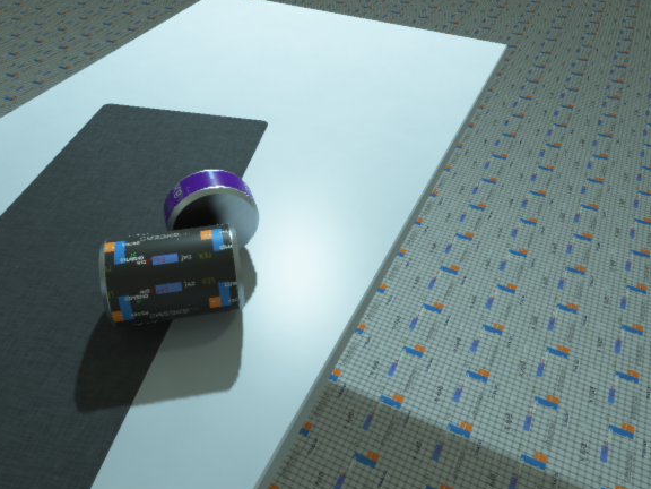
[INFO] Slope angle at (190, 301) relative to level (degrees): 85 deg
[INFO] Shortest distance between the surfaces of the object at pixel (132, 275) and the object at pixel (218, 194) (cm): 0.6 cm
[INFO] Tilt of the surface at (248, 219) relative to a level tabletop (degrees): 90 deg
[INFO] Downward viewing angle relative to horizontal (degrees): 42 deg
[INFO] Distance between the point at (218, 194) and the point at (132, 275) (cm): 10.5 cm
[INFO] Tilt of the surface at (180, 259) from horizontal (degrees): 28 deg
